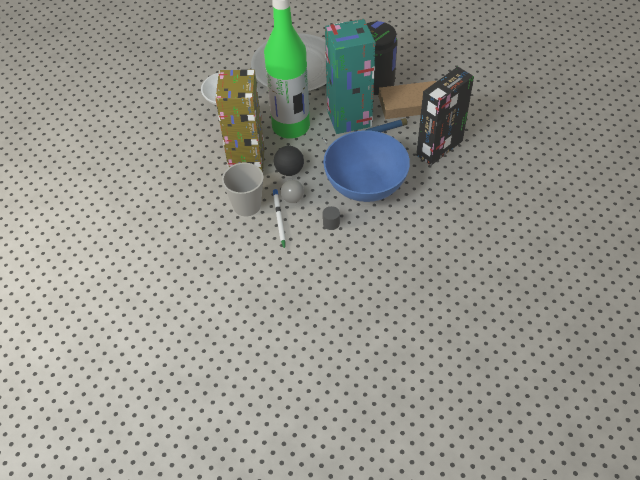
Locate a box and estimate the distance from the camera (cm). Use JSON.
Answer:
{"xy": [444, 115], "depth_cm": 135.3}

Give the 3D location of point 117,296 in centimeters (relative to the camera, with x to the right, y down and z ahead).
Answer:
(-34.2, 9.5, 128.1)

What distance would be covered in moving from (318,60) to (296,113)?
235 millimetres

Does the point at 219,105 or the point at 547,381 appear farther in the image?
the point at 219,105

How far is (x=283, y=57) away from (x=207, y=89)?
0.918 ft

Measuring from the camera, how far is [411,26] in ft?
5.552

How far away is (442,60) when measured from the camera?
63.81 inches

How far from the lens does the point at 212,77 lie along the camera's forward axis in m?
1.570

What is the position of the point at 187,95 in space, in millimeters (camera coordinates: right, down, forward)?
(-275, -300, 1576)

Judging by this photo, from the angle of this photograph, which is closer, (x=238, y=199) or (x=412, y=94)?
(x=238, y=199)

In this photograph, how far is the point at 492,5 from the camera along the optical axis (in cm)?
173.0

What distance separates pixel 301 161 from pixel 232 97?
193mm

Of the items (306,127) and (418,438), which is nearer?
(418,438)

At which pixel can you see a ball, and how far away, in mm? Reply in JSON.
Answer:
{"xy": [292, 191], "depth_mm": 1362}

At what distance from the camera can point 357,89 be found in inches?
55.78

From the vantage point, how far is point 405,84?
1540 millimetres

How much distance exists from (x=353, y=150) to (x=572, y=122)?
445 millimetres

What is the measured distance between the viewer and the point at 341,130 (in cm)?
149.1

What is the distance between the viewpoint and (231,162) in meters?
1.406
